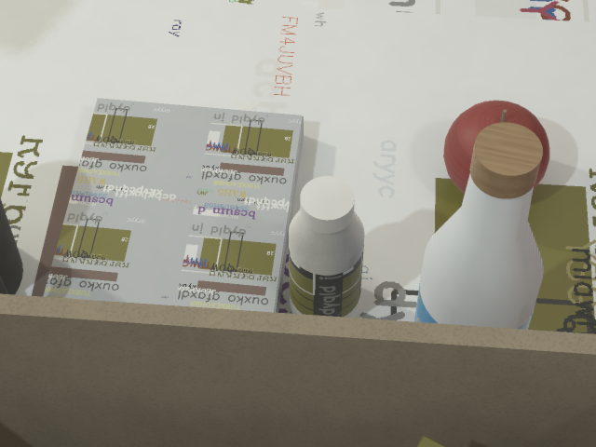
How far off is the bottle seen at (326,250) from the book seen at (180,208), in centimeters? about 13.5 cm
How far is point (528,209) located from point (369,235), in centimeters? about 23.7 cm
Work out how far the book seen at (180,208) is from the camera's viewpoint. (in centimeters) about 78.0 cm
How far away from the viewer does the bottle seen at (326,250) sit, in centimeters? about 68.3 cm
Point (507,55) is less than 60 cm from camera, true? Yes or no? no
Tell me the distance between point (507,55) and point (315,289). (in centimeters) about 27.3 cm
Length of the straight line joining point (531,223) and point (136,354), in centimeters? about 31.9 cm
